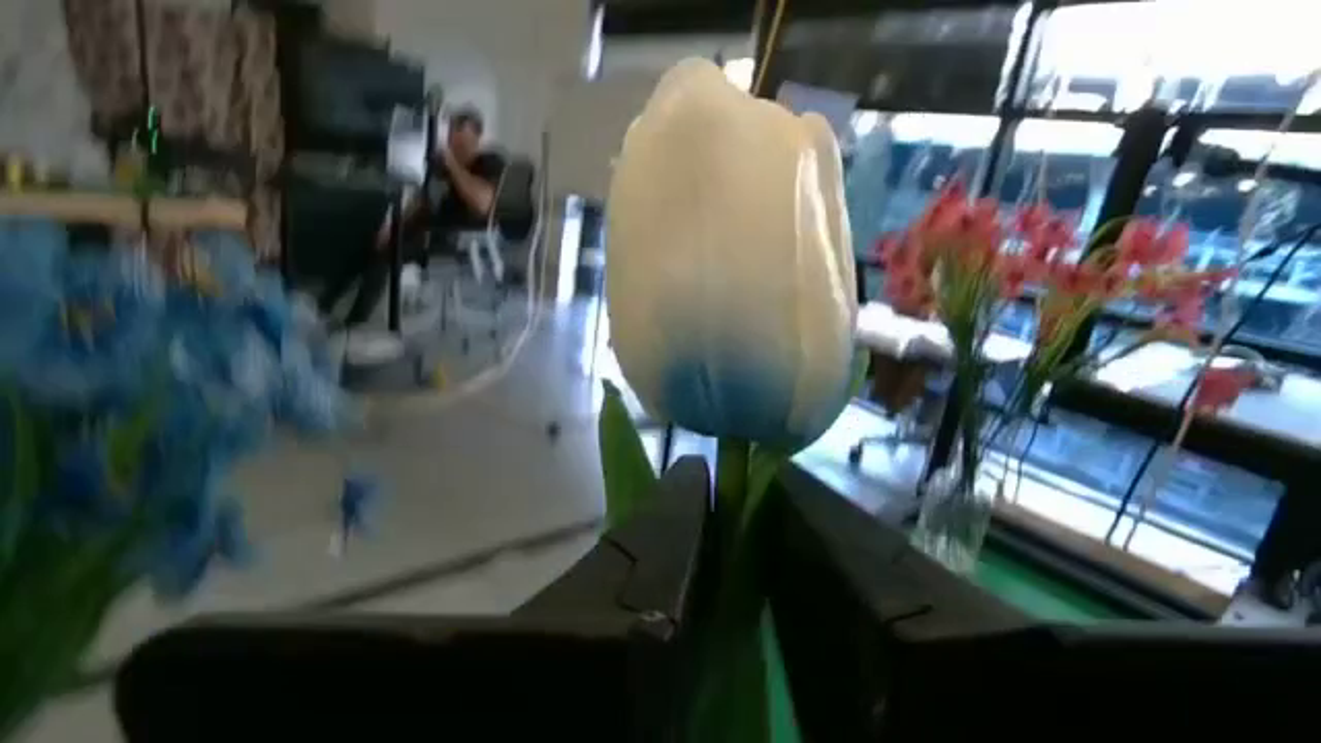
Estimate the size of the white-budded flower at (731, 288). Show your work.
Physical size: about 4.8 cm
Edge pixels: (731, 85), (731, 436)
Size in the image = 436 - 85 = 351 px
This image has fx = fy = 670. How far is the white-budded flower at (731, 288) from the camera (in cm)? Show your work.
Distance = focal length * physical size / size in the image = 670 * 4.8 / 351 = 9.2 cm
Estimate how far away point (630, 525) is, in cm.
8.0
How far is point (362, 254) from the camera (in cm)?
317.6
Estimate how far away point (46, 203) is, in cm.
203.2
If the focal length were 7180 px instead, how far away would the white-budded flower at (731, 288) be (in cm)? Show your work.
Distance = focal length * physical size / size in the image = 7180 * 4.8 / 351 = 98.2 cm
